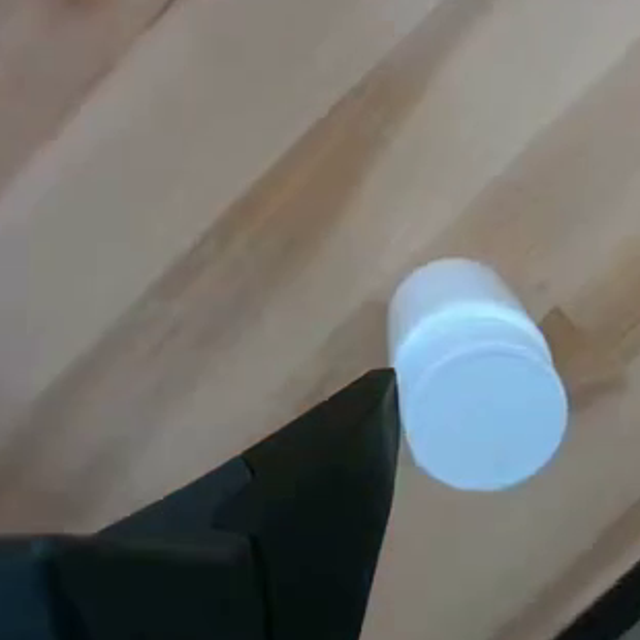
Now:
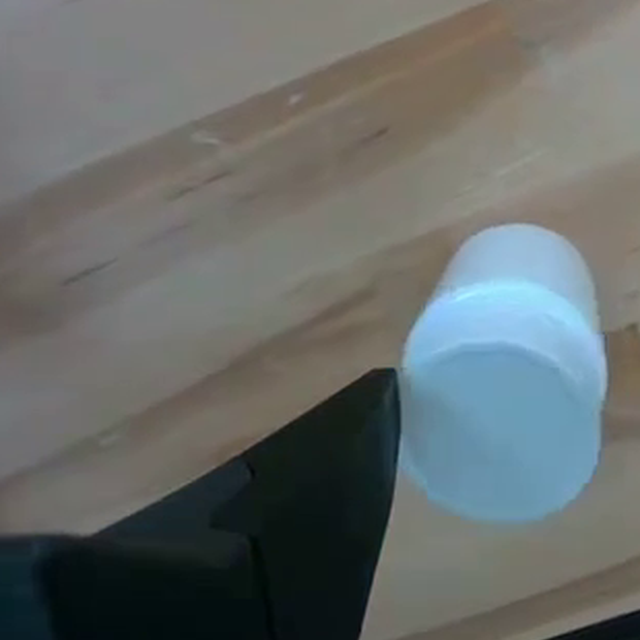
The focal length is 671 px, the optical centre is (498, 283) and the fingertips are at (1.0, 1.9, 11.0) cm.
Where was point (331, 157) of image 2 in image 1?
[260, 276]
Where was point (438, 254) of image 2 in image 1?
[376, 315]
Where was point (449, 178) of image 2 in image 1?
[359, 254]
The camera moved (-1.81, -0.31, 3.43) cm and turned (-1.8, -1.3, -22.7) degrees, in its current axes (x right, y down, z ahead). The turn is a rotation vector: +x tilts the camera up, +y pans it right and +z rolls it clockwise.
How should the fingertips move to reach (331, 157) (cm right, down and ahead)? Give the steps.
Same point in image 1: (260, 276)
Lens distortion: small
Corrected for the turn = (260, 276) rotated by (1.8, 1.3, 22.7) degrees = (301, 168)
Disparity in x = 301 - 331 = -30 px
Pixels from centre = 301 - 498 = -197 px
Depth = (focal length * move right - pixels from centre * move ahead) / disparity = (671 * (-1.81) - (-197) * 3.43) / (-30) = (-1214.51 - (-675.71)) / (-30) = -538.8 / (-30) = 18.0 cm
Right of the camera = (x - centre x) * depth / focal length = (331 - 498) * 18.0 / 671 = -4.5 cm
Down from the camera = (y - centre y) * depth / focal length = (157 - 283) * 18.0 / 671 = -3.4 cm
From the fingertips = (right, down, depth) - fingertips = (-4.5, -3.4, 18.0) - (1.0, 1.9, 11.0) = (-5.5, -5.3, 7.0) cm
Between the fingers? no
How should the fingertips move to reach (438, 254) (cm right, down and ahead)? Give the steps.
Same point in image 1: (376, 315)
Lens distortion: small
Corrected for the turn = (376, 315) rotated by (1.8, 1.3, 22.7) degrees = (392, 248)
Disparity in x = 392 - 438 = -46 px
Pixels from centre = 392 - 498 = -106 px
Depth = (focal length * move right - pixels from centre * move ahead) / disparity = (671 * (-1.81) - (-106) * 3.43) / (-46) = (-1214.51 - (-363.58)) / (-46) = -850.93 / (-46) = 18.5 cm
Right of the camera = (x - centre x) * depth / focal length = (438 - 498) * 18.5 / 671 = -1.7 cm
Down from the camera = (y - centre y) * depth / focal length = (254 - 283) * 18.5 / 671 = -0.8 cm
From the fingertips = (right, down, depth) - fingertips = (-1.7, -0.8, 18.5) - (1.0, 1.9, 11.0) = (-2.7, -2.7, 7.5) cm
Between the fingers? no
